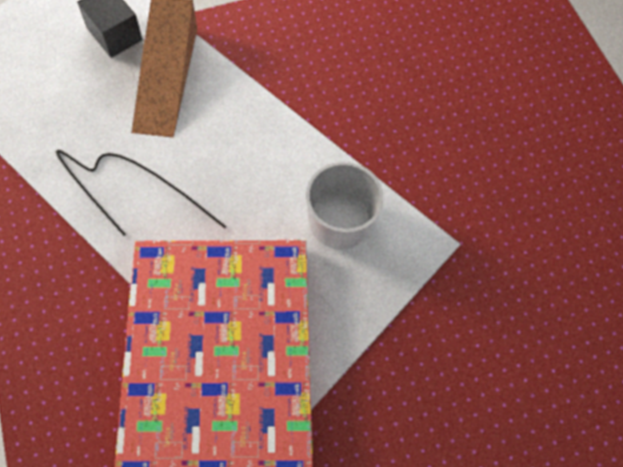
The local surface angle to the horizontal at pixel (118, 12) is 0°.
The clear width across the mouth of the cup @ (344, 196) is 6.7 cm.
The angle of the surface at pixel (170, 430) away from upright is 90°.
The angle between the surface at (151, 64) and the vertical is 71°.
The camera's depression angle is 67°.
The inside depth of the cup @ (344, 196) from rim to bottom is 5.0 cm.
